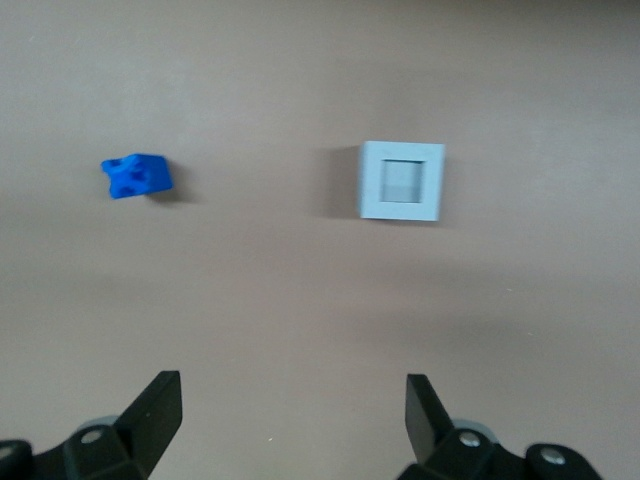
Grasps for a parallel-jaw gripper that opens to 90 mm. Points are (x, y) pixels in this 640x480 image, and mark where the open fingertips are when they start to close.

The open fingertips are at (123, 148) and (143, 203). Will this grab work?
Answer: Yes

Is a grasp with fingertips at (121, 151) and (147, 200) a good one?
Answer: Yes

